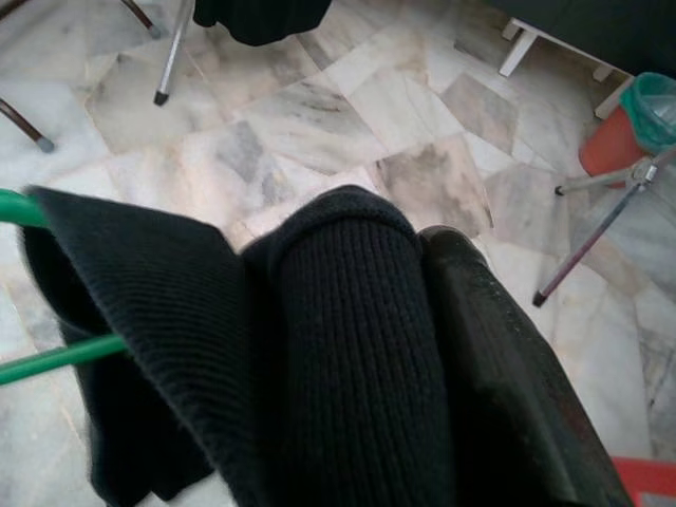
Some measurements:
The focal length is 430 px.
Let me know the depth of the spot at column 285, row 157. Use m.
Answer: 1.107 metres
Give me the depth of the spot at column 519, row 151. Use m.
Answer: 1.366 metres
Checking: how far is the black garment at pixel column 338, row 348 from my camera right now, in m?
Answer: 0.058 metres
